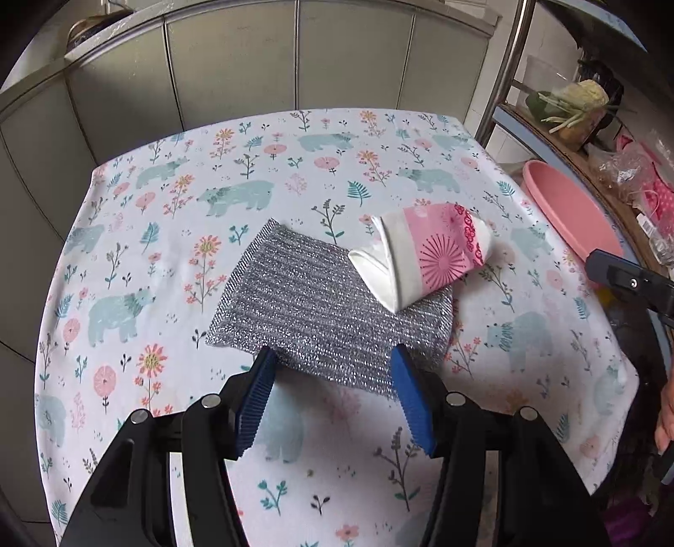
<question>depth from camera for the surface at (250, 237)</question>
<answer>17.0 cm</answer>
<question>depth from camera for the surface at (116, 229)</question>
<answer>16.8 cm</answer>
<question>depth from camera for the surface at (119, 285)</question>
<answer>14.2 cm</answer>
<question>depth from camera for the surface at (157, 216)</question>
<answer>17.7 cm</answer>
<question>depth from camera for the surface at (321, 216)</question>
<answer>18.5 cm</answer>
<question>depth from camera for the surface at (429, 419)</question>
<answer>6.9 cm</answer>
